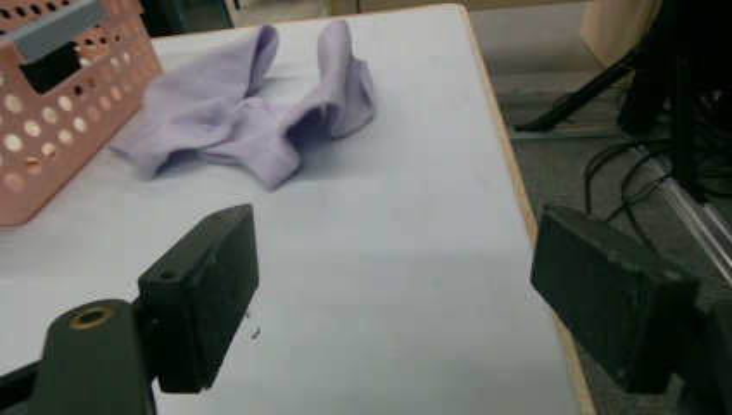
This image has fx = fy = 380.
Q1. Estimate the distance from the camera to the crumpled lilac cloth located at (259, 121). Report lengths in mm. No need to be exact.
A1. 246

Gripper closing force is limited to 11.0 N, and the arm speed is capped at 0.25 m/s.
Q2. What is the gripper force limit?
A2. The gripper closing force is limited to 11.0 N.

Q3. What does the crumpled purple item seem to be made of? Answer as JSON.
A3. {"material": "fabric"}

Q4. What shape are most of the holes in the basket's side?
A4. Small and round

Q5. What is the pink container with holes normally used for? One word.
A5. Storage

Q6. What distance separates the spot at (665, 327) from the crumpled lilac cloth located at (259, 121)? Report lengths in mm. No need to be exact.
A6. 231

